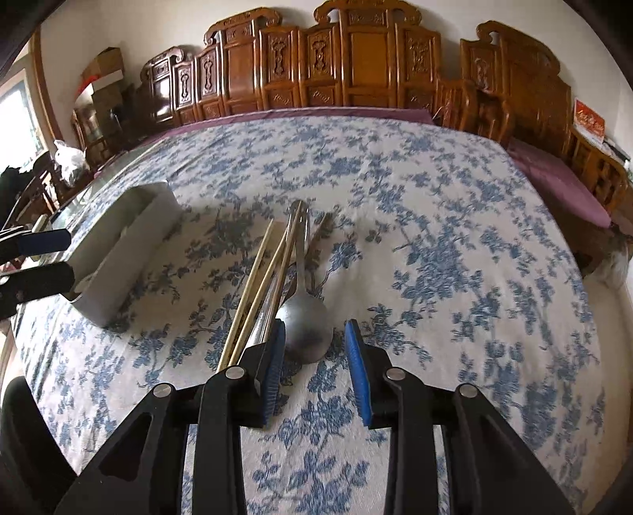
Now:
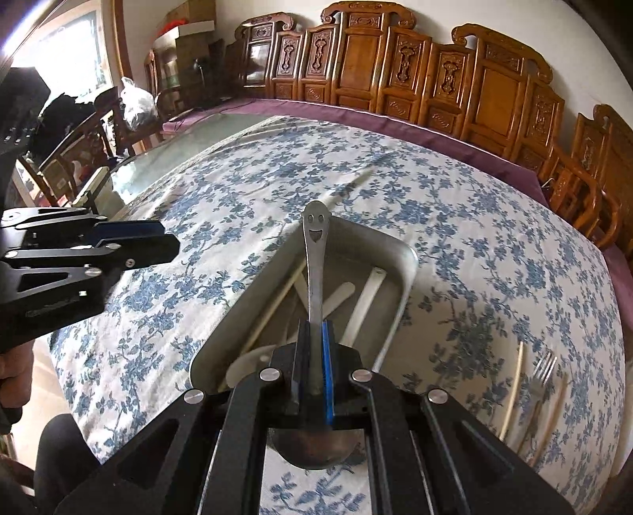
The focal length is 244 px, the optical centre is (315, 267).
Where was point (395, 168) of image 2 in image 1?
[225, 143]
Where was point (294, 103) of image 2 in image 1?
[195, 125]
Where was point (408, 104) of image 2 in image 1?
[289, 92]
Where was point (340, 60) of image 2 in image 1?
[226, 74]
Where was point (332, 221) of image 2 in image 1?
[137, 189]
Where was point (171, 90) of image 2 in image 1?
[96, 143]
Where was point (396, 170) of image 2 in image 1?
[225, 144]
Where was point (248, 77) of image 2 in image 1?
[158, 114]
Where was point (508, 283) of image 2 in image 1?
[294, 181]
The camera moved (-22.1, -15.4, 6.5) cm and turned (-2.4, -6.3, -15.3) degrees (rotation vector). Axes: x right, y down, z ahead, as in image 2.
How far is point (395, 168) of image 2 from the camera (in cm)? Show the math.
In image 1: (225, 143)
Lens distortion: too large to triangulate
Depth by eye ~ 42.1 cm
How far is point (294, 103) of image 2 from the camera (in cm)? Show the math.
In image 1: (195, 125)
Lens distortion: too large to triangulate
Depth by eye ~ 110.8 cm
